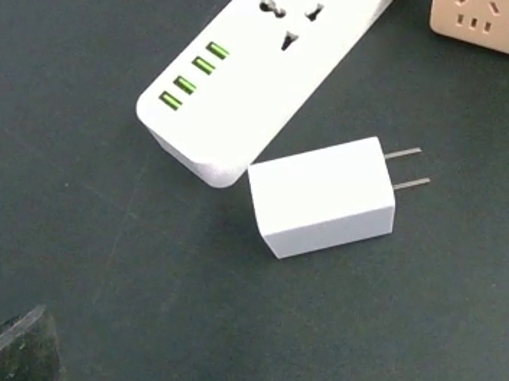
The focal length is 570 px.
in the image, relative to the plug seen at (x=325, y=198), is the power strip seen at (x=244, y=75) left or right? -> Left
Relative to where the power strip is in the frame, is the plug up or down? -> Down
